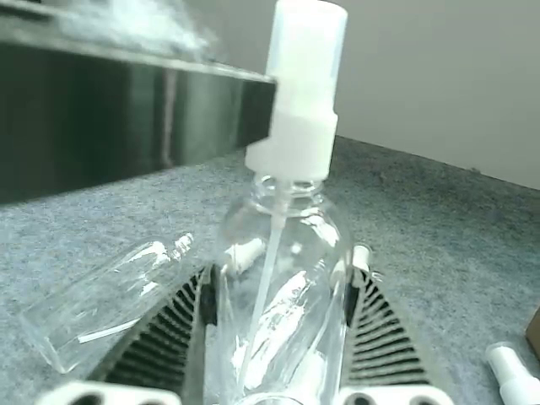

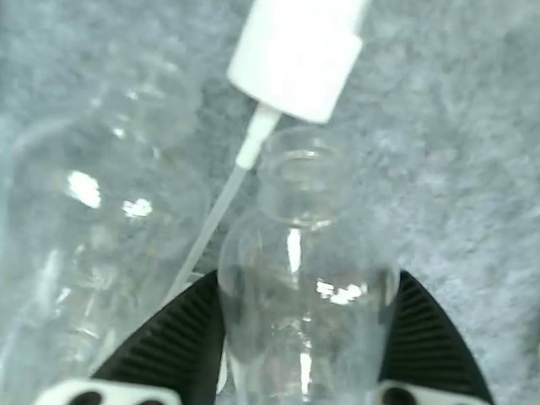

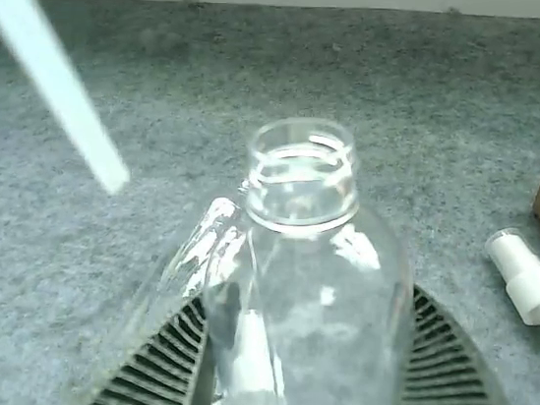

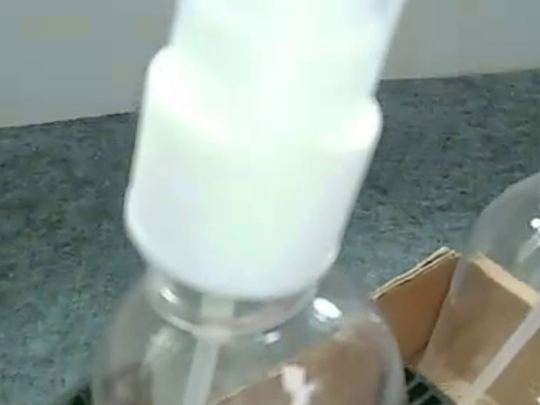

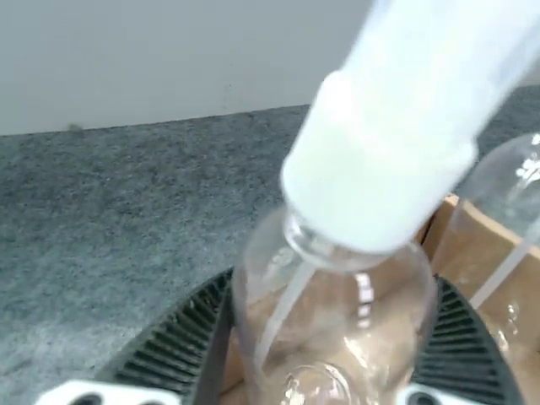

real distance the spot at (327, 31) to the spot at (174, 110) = 4.8 in
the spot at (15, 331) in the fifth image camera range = 6.3 in
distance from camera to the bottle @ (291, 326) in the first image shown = 4.3 in
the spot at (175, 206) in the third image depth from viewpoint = 10.4 in
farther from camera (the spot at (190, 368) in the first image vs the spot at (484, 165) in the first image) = the spot at (484, 165) in the first image
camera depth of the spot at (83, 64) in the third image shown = 15.1 in
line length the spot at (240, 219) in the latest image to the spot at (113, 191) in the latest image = 3.1 in
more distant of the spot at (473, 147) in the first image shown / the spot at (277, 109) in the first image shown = the spot at (473, 147) in the first image shown
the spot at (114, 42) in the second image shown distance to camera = 3.4 in
